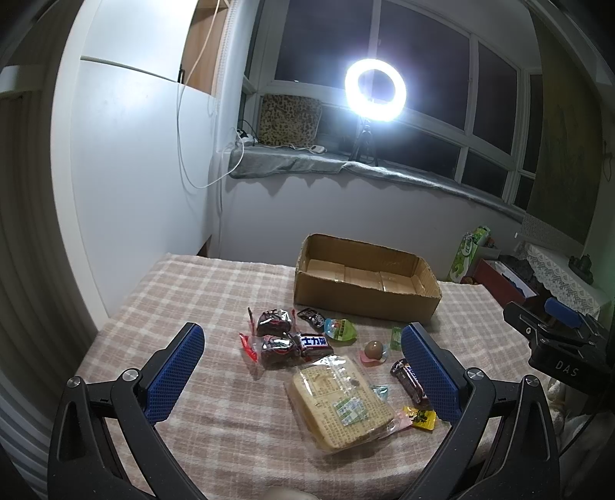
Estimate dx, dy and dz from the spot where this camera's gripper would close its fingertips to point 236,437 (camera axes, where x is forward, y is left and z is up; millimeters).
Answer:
(50, 67, -149)

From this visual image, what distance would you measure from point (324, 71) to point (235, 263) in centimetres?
142.5

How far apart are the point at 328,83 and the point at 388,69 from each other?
25.85 inches

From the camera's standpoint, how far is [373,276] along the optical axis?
498 mm

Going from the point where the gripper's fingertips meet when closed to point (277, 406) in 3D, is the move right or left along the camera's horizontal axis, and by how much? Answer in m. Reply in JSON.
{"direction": "left", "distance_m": 0.028}

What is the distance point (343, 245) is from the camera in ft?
1.66

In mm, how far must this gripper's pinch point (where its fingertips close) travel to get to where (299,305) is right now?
268

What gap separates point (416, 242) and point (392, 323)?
2.221ft

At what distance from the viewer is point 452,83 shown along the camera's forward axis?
46.19 inches

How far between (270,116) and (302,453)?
1520 mm

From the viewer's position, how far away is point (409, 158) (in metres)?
1.47

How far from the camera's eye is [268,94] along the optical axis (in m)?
1.21

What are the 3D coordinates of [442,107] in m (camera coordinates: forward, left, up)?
(1.281, -1.042, 1.108)

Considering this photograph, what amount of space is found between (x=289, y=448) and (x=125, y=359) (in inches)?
9.17

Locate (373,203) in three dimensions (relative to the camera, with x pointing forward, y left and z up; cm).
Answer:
(85.4, -26.6, 19.8)

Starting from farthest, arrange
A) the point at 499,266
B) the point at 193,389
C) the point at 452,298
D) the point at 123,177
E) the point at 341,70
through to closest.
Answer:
the point at 341,70 → the point at 499,266 → the point at 452,298 → the point at 123,177 → the point at 193,389

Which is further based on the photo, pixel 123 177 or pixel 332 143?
pixel 332 143

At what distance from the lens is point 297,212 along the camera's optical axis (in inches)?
33.93

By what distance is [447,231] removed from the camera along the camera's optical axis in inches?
36.07

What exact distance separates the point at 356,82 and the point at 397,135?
2.713ft

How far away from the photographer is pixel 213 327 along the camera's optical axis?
12.49 inches

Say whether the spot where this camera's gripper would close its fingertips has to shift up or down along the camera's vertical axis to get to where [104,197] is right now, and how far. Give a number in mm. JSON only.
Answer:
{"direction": "up", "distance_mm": 122}

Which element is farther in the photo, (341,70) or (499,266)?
(341,70)

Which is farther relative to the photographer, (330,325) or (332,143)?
(332,143)

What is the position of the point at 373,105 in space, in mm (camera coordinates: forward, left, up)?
(766, -275, 590)

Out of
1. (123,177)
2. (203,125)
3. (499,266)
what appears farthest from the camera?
(499,266)

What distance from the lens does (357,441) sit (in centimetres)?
16.9
